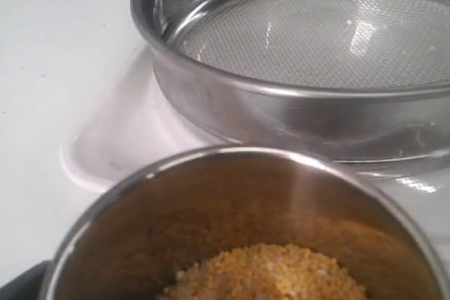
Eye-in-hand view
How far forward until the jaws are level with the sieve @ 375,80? 0.132 m
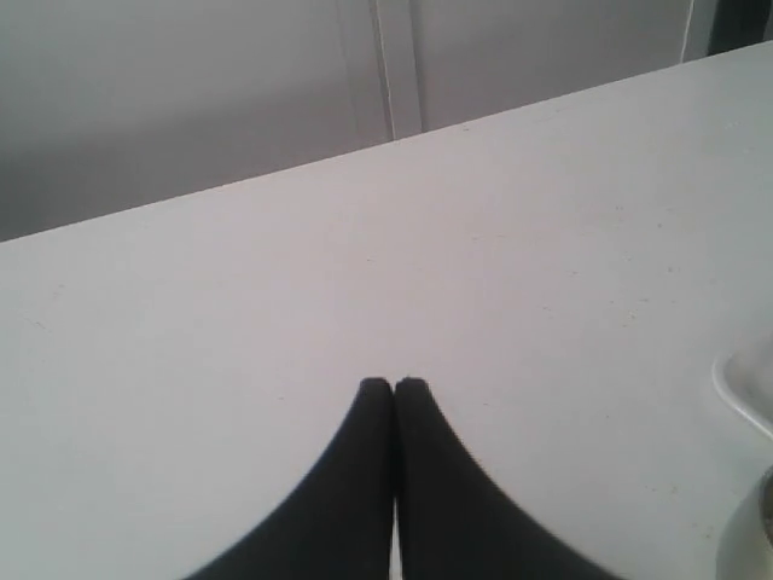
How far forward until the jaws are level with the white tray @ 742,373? 0.211 m
